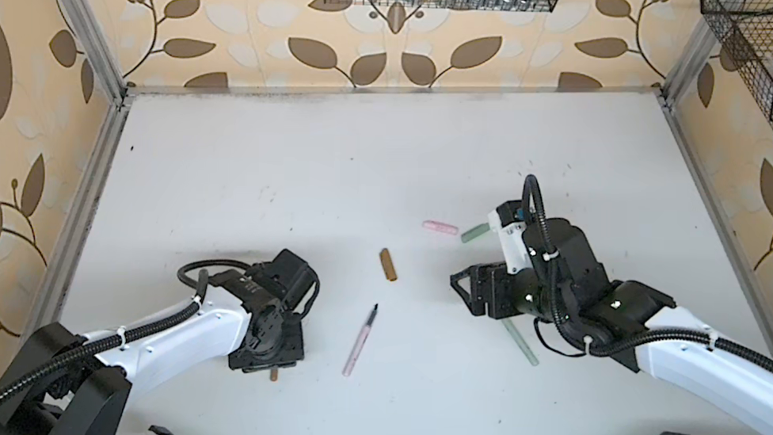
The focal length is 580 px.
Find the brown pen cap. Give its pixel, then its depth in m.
(390, 269), 0.957 m
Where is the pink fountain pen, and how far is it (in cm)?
(359, 345), 88.3 cm
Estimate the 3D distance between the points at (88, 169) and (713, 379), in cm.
108.1
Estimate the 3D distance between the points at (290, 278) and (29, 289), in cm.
53.6
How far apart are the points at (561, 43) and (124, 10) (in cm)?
85.7
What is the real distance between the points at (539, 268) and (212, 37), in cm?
79.1
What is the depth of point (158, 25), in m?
1.141
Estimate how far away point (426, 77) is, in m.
1.239
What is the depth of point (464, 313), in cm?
91.4
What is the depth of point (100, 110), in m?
1.248
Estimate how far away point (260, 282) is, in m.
0.714
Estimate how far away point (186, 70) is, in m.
1.228
